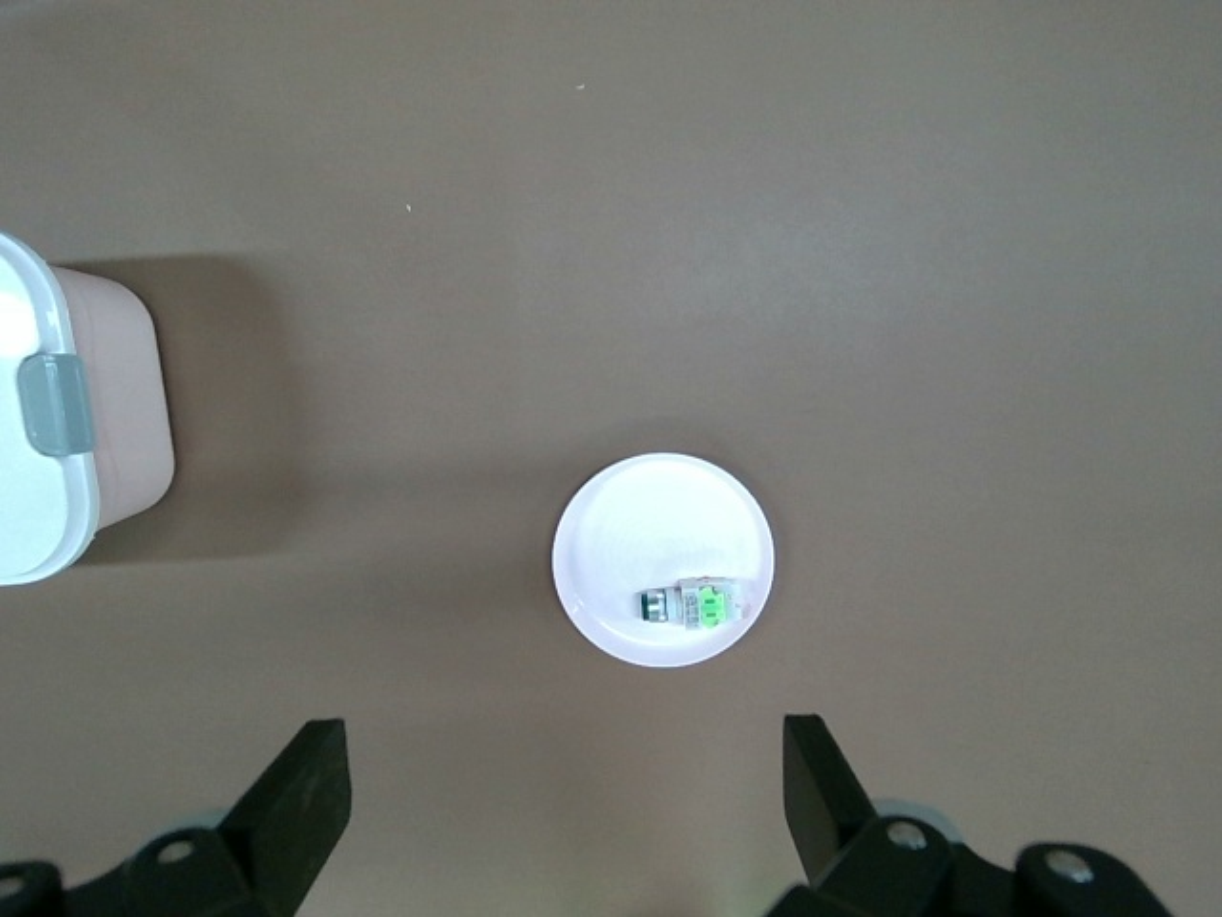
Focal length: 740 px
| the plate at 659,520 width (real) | 18.5 cm. |
